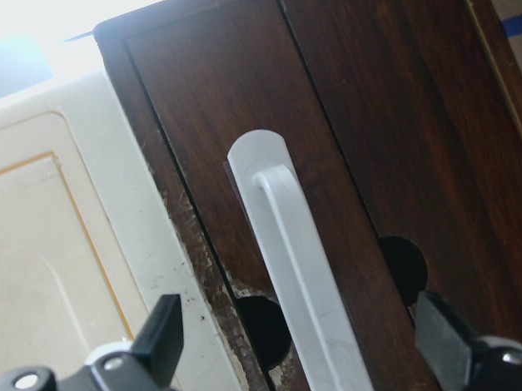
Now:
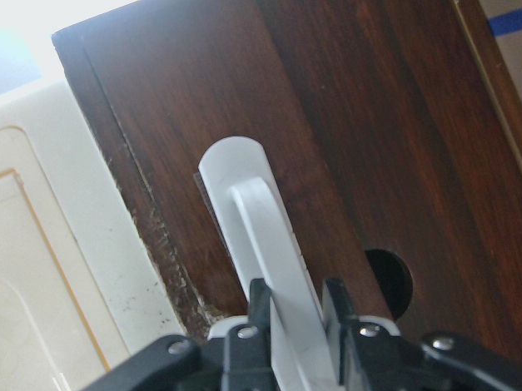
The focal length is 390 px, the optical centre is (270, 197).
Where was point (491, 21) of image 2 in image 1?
[504, 22]
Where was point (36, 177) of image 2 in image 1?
[73, 160]
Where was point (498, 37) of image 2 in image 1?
[510, 38]
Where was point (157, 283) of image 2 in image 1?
[184, 262]
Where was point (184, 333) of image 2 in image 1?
[208, 311]
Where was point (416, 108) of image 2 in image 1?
[432, 103]
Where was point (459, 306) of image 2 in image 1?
[473, 294]
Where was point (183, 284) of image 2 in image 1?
[209, 264]
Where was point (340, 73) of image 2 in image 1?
[361, 69]
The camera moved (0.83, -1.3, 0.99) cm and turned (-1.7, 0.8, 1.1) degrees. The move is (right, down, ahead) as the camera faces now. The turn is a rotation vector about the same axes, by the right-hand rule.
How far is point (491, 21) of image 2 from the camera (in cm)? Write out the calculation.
In image 1: (504, 22)
Lens distortion: small
Without the rotation = (504, 22) rotated by (1.7, -0.8, -1.1) degrees = (496, 5)
Disparity in y = 5 - 21 = -16 px
Pixels from centre = 5 - 197 = -192 px
Depth = (focal length * move down - pixels from centre * move ahead) / disparity = (390 * (-1.3) - (-192) * 0.99) / (-16) = (-507 - (-190.08)) / (-16) = -316.92 / (-16) = 19.8 cm
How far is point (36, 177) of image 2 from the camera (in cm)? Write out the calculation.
In image 1: (73, 160)
Lens distortion: small
Without the rotation = (73, 160) rotated by (1.7, -0.8, -1.1) degrees = (65, 152)
Disparity in x = 65 - 36 = 29 px
Pixels from centre = 65 - 270 = -205 px
Depth = (focal length * move right - pixels from centre * move ahead) / disparity = (390 * 0.83 - (-205) * 0.99) / 29 = (323.7 - (-202.95)) / 29 = 526.65 / 29 = 18.2 cm
